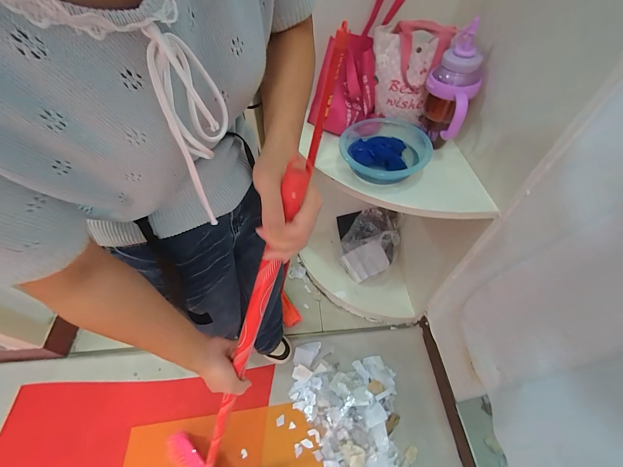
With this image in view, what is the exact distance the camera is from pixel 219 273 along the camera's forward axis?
20.73 inches

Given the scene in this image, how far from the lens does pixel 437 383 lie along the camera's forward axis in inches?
37.53

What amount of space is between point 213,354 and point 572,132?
62.7 cm

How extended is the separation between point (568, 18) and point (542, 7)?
78 millimetres

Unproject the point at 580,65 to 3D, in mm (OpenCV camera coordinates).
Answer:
(387, -242, 400)

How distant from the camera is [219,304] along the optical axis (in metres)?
0.596

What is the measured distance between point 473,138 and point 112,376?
4.730 feet

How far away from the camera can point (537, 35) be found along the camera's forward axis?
19.01 inches

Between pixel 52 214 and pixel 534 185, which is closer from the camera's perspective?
pixel 52 214

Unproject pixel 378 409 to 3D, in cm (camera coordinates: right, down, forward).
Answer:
(21.8, 57.4, 90.7)

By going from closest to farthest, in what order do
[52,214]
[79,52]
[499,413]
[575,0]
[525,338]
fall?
[79,52], [52,214], [575,0], [525,338], [499,413]

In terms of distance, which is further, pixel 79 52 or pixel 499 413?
pixel 499 413

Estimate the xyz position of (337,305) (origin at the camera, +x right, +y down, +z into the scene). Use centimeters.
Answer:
(11.2, 30.7, 118.4)

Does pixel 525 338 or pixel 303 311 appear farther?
pixel 303 311

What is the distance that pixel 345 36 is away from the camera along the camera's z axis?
0.490 m

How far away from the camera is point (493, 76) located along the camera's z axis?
577 millimetres

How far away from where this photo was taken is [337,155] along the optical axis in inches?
28.12

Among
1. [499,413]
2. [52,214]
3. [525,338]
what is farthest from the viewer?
[499,413]

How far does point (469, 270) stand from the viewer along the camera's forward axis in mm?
712

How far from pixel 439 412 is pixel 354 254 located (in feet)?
1.992

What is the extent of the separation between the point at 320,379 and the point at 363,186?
0.731 meters

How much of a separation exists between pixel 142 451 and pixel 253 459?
0.346 metres

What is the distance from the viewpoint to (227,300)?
2.032ft
